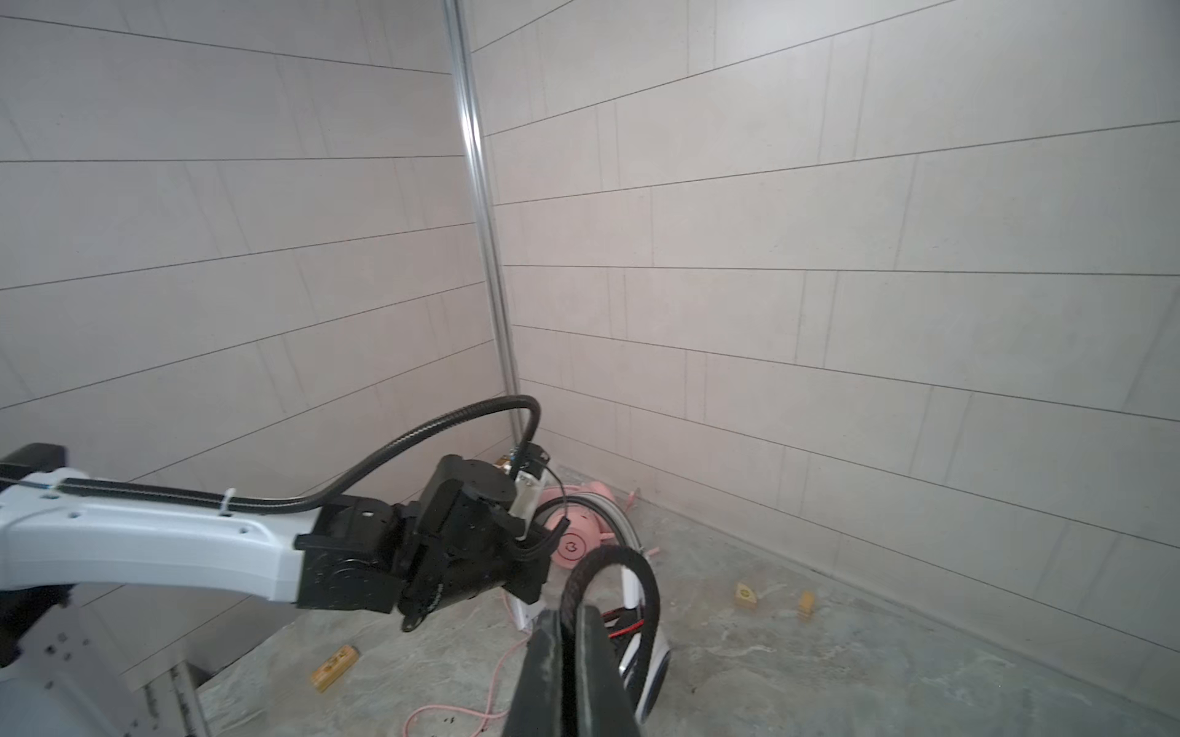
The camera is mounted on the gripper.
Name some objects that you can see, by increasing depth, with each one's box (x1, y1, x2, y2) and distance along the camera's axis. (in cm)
yellow wooden block: [311, 645, 359, 692], 62.9 cm
yellow wooden block: [734, 582, 758, 610], 64.4 cm

